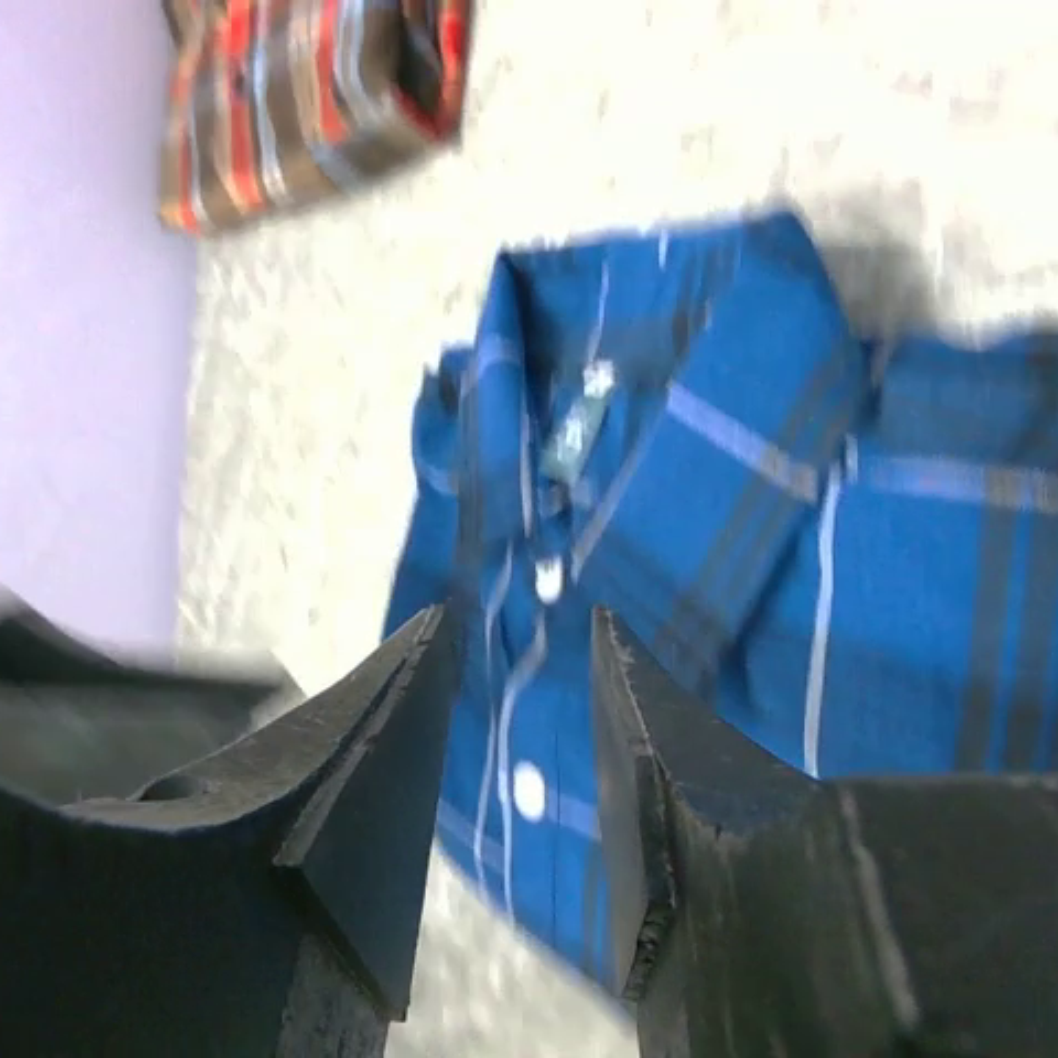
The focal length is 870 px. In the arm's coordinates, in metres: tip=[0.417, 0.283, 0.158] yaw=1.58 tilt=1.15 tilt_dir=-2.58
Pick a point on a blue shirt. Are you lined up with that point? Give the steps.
Blue shirt: pixel (862, 530)
Where the gripper would land if lowered straight down: (834, 605)
Offset right in the image ≈ 0.007 m
Offset up in the image ≈ 0.018 m
Image right, in the arm's axes = (cos(yaw), sin(yaw)) = (cos(1.58), sin(1.58)) = (-0.009, 1.000)
Image up, in the arm's axes = (-sin(yaw), cos(yaw)) = (-1.000, -0.009)
Move = offset right · image right + offset up · image up = 0.007 · (-0.009, 1.000) + 0.018 · (-1.000, -0.009) = (-0.018, 0.007) m
Goal = tip + move = (0.417, 0.283) + (-0.018, 0.007) = (0.399, 0.290) m
Distance to move = √((-0.018)² + 0.007²) = 0.019 m
Lined up (within 0.02 m)? 0.019 < 0.02, so yes
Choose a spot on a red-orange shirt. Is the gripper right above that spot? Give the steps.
Red-orange shirt: pixel (311, 100)
Where the gripper would land if lowered straight down: (834, 605)
Offset right in the image ≈ -0.282 m
Offset up in the image ≈ 0.234 m
Image right, in the arm's axes = (cos(yaw), sin(yaw)) = (cos(1.58), sin(1.58)) = (-0.009, 1.000)
Image up, in the arm's axes = (-sin(yaw), cos(yaw)) = (-1.000, -0.009)
Move = offset right · image right + offset up · image up = -0.282 · (-0.009, 1.000) + 0.234 · (-1.000, -0.009) = (-0.231, -0.284) m
Goal = tip + move = (0.417, 0.283) + (-0.231, -0.284) = (0.186, -0.001) m
Distance to move = √((-0.231)² + (-0.284)²) = 0.366 m
Lined up (within 0.02 m)? 0.366 ≥ 0.02, so no
